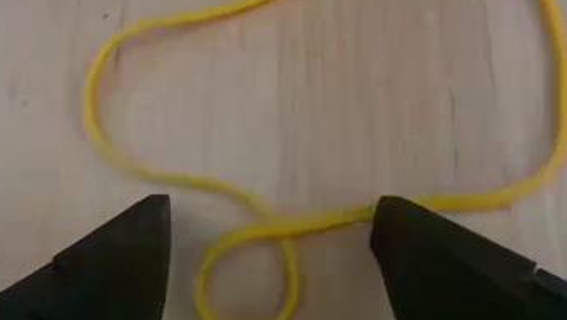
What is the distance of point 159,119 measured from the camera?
0.369 ft

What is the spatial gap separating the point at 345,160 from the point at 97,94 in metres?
0.05

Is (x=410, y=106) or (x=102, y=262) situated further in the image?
(x=410, y=106)

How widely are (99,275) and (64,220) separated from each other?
1.72 inches

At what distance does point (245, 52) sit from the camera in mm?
116

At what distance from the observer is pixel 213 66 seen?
11.5 cm

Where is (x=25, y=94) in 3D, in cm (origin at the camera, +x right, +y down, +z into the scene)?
(-5.6, -1.4, 11.2)

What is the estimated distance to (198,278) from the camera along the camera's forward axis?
10.7 centimetres

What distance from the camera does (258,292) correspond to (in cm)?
10.7

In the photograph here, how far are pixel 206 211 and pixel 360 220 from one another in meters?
0.03

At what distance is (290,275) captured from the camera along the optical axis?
108 mm

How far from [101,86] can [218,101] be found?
26 mm

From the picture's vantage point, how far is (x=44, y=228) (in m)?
0.11

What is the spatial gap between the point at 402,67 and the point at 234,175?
0.139ft

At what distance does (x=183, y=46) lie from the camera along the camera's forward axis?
11.6cm

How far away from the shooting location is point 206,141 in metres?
0.11

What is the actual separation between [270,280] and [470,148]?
0.05 metres

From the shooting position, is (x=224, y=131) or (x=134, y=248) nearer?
(x=134, y=248)

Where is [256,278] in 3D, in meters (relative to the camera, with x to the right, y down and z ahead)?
(-0.006, 0.023, 0.108)

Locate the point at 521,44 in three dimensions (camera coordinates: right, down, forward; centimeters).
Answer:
(5.1, -2.5, 12.1)

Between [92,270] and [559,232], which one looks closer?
[92,270]
